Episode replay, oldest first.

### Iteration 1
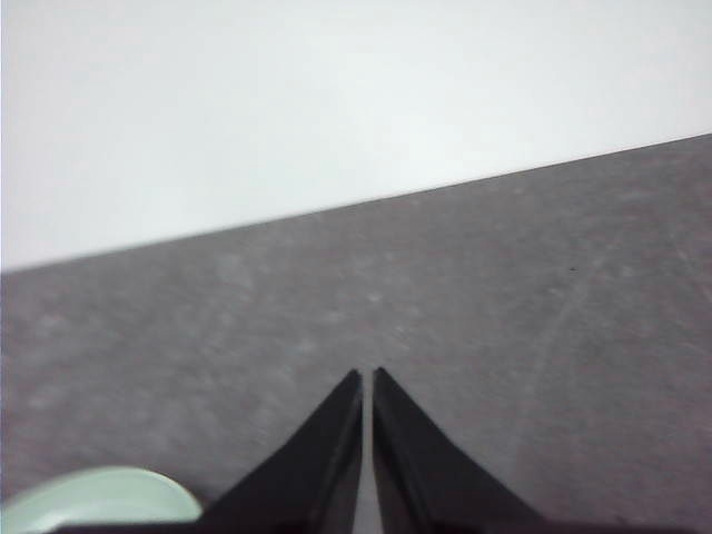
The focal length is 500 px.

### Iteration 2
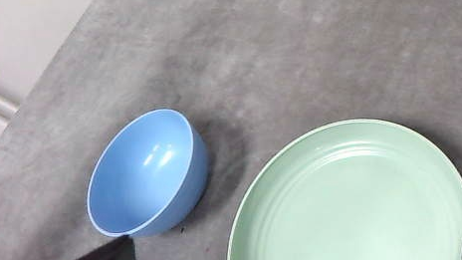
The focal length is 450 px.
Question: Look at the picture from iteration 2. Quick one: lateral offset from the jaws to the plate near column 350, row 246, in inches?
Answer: For the plate near column 350, row 246: 1.6 inches to the right.


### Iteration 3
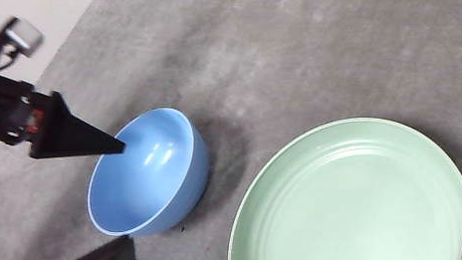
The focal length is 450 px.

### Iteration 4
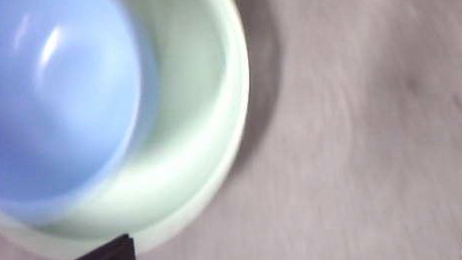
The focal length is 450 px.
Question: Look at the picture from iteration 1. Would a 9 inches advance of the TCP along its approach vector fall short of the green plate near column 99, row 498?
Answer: no

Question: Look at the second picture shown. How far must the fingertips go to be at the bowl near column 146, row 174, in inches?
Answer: 16.4 inches, roughly.

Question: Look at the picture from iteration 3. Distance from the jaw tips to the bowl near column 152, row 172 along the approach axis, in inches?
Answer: 13.7 inches in the pointing direction.

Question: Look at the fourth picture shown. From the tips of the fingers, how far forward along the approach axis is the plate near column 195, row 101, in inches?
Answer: Roughly 5.8 inches.

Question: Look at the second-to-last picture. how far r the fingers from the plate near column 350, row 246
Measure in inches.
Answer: It measures 9.4 inches.

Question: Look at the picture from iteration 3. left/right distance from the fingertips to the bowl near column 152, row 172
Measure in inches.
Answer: 6.4 inches to the left, roughly.

